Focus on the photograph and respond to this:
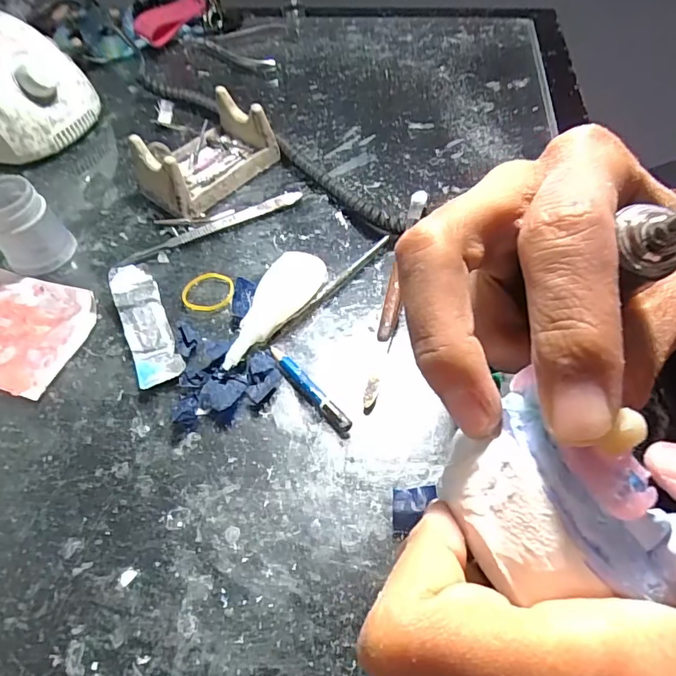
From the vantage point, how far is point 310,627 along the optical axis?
19.8 centimetres

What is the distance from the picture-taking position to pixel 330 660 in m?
0.19

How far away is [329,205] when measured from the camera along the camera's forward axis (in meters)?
0.35

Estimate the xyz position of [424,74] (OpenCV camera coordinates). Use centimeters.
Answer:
(8.1, -24.6, 45.1)

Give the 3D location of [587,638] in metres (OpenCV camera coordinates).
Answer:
(0.042, 0.050, 0.080)

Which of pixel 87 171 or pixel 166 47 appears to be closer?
pixel 87 171

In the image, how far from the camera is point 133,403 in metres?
0.26

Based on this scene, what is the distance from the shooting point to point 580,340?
87 millimetres

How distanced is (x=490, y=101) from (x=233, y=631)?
429 millimetres

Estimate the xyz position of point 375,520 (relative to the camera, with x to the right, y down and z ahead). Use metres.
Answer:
(0.018, 0.085, 0.221)

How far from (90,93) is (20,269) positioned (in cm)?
18.6

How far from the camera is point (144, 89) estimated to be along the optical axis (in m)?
0.44

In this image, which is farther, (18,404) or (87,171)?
(87,171)

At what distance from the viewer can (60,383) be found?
0.890ft

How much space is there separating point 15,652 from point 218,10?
588mm

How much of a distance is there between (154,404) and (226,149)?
0.22 meters

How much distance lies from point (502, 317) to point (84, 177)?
0.38 meters

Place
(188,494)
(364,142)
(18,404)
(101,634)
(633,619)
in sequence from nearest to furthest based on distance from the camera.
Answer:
1. (633,619)
2. (101,634)
3. (188,494)
4. (18,404)
5. (364,142)

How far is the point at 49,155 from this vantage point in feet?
1.28

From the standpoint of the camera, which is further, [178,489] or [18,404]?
[18,404]

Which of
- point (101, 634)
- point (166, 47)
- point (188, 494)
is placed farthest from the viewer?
point (166, 47)

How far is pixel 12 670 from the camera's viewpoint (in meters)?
0.19
